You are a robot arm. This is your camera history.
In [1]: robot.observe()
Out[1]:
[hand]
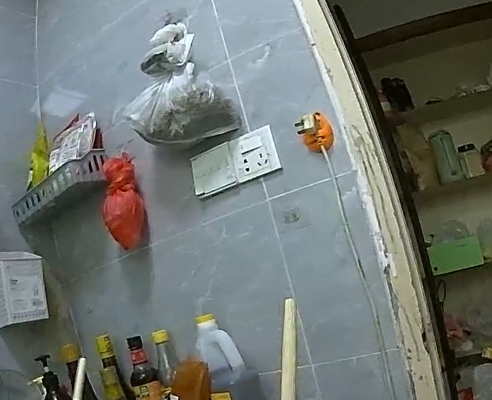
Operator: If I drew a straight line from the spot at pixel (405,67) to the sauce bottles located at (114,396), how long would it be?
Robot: about 197.0cm
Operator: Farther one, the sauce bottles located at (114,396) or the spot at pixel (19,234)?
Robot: the spot at pixel (19,234)
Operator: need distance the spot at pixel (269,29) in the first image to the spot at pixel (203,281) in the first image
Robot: about 50.8cm
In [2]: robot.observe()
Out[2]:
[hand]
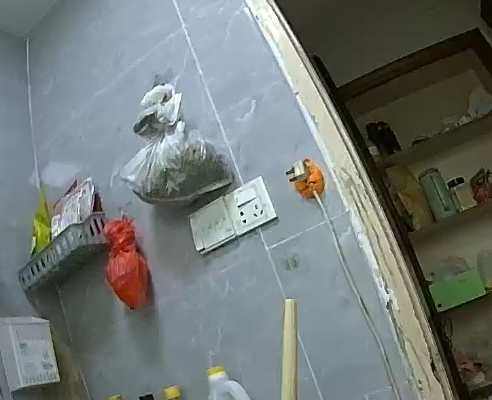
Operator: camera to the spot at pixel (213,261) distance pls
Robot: about 79.4cm
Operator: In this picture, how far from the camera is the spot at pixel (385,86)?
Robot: about 202.6cm
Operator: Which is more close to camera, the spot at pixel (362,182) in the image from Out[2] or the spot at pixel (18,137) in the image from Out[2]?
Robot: the spot at pixel (362,182) in the image from Out[2]
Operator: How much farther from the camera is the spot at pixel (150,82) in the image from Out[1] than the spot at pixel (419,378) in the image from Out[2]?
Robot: 30.2cm
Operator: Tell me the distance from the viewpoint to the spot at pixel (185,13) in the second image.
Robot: about 97.3cm
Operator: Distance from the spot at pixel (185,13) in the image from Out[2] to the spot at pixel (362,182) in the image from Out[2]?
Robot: about 62.1cm
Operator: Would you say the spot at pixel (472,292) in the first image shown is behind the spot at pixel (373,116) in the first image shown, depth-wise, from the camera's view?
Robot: yes
